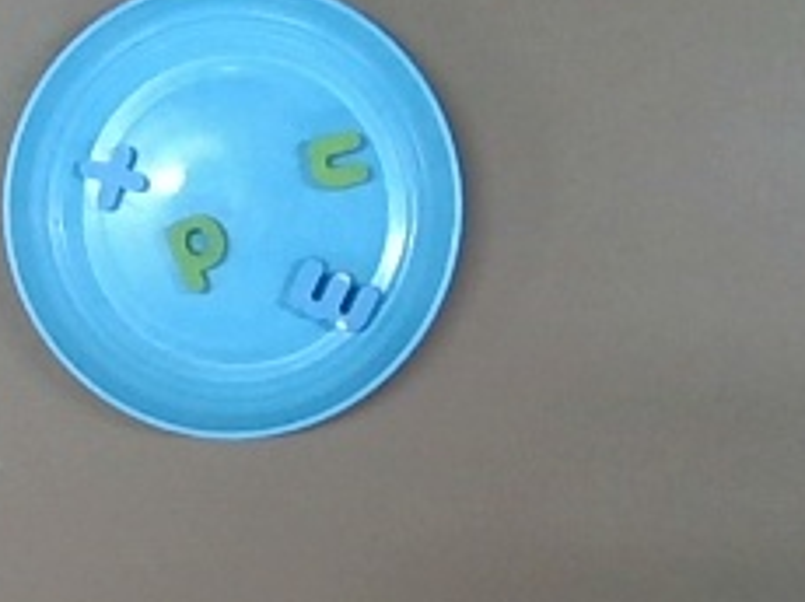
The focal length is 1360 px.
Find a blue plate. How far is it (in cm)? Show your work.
Location: (232, 190)
Endpoints: (5, 206), (460, 206)
Size in pixels = 460 − 5 = 455 px
Real size ≈ 19.9 cm
Distance = focal length × real size / size in pixels = 1360 × 19.9 / 455 = 59.5 cm
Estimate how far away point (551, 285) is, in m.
0.612
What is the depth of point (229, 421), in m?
0.604
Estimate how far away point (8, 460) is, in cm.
63.0
